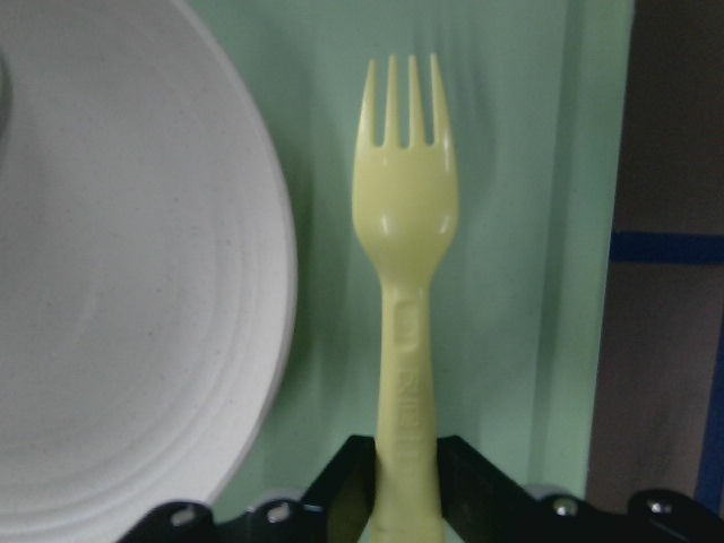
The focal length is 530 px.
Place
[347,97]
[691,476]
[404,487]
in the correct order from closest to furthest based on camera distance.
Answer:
[404,487] < [347,97] < [691,476]

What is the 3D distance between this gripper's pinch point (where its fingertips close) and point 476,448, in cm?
3.1

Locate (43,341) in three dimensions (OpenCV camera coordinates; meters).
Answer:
(-0.101, 0.021, 0.165)

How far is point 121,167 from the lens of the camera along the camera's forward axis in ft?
0.523

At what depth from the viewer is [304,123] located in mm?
162

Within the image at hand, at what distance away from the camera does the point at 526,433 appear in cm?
17.7

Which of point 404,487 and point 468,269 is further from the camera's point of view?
point 468,269

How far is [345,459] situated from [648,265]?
117 millimetres

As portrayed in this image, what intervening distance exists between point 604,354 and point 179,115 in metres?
0.156

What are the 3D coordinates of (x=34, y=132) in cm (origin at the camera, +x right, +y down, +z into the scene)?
(-9.9, -4.2, 15.7)

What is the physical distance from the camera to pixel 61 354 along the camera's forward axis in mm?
166

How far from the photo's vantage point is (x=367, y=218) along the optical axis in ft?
0.496

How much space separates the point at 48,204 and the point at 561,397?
174mm

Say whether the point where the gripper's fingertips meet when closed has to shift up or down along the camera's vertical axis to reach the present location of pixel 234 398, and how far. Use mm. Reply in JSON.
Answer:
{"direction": "up", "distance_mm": 21}

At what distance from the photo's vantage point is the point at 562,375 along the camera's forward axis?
0.571 feet

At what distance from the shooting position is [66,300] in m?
0.164

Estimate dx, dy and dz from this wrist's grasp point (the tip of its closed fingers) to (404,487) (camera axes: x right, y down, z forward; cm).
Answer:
(-0.1, 0.0, -1.9)

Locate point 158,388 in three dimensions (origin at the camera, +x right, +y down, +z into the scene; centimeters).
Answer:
(-6.5, 3.7, 16.7)

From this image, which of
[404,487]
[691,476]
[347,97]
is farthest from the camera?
[691,476]

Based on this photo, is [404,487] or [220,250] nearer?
[404,487]

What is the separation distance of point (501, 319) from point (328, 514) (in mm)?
90

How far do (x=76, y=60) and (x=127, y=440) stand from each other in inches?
4.64

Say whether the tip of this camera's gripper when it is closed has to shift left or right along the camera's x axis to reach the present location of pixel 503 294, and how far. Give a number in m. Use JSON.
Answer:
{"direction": "right", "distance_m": 0.034}

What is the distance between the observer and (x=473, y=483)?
122 mm

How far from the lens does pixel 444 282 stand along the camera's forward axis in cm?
17.0

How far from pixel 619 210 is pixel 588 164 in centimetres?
2.0

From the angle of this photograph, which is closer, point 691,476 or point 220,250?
point 220,250
